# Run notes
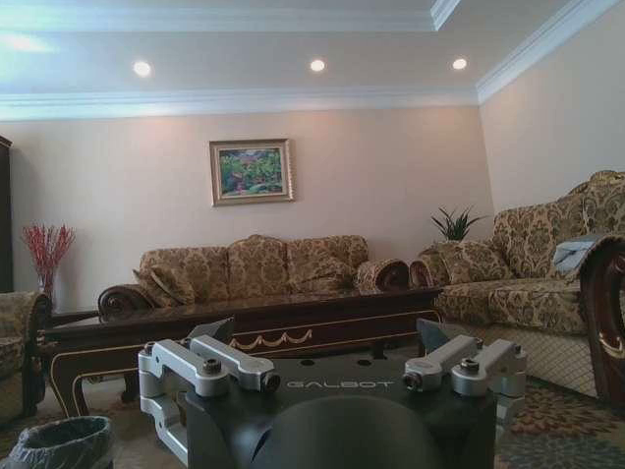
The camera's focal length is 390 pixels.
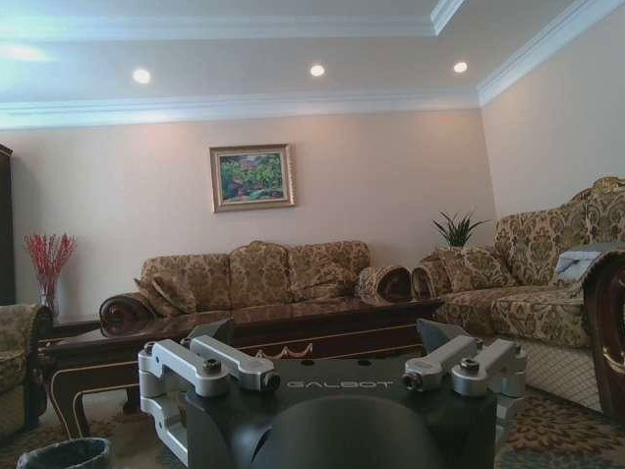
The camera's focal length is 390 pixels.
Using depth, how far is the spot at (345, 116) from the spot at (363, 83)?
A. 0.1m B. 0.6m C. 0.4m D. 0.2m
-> C. 0.4m
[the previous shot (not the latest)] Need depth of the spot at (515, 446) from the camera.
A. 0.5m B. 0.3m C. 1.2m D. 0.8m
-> C. 1.2m
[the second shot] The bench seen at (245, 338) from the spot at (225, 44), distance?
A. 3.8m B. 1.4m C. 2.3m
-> C. 2.3m
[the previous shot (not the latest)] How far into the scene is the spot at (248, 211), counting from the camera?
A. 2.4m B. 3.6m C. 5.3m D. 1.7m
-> B. 3.6m
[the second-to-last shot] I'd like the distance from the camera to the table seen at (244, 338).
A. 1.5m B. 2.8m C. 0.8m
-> A. 1.5m
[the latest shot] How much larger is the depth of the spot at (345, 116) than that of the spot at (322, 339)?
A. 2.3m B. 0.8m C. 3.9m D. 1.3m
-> A. 2.3m
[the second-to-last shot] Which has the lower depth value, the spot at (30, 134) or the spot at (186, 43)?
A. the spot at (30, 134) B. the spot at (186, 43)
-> B. the spot at (186, 43)
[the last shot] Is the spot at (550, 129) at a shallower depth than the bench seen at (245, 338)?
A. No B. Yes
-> A. No
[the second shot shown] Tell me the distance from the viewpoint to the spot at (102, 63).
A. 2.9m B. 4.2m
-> A. 2.9m
